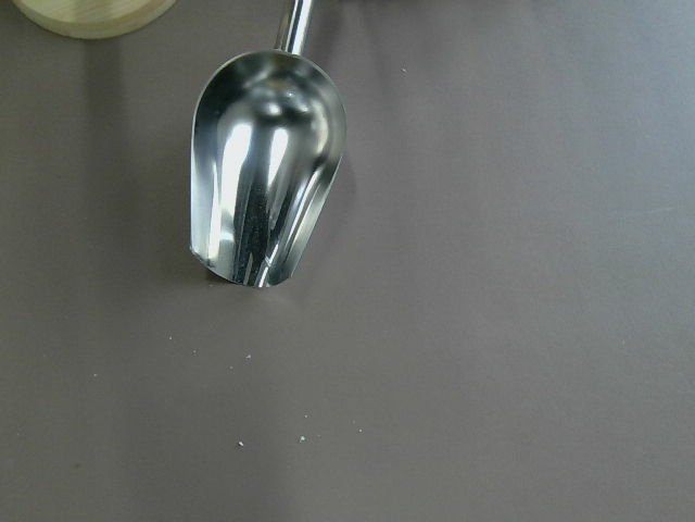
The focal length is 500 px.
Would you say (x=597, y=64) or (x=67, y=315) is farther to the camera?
(x=597, y=64)

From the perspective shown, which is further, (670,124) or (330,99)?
(670,124)

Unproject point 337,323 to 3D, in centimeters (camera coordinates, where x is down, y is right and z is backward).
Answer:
(4.3, -0.8, -33.8)

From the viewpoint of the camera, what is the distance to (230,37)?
366mm

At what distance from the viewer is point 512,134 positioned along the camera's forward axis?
0.356 metres

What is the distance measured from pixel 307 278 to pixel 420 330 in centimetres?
8.4

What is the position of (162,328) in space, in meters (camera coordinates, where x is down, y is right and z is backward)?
(0.047, -0.125, -0.337)

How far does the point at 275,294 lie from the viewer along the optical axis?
34.1 centimetres

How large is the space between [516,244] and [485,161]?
62mm

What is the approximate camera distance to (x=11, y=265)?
1.123 feet

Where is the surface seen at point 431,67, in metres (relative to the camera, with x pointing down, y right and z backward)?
(-0.138, 0.060, -0.363)

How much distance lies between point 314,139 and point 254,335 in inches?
5.37

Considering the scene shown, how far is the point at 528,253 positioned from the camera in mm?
344

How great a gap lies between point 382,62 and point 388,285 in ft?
0.531

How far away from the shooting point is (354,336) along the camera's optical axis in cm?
33.6

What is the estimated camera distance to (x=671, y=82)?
36.2 centimetres

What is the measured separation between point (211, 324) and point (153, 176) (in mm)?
112

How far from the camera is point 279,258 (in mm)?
334

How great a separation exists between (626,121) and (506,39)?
0.104 metres

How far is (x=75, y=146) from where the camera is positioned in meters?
0.355
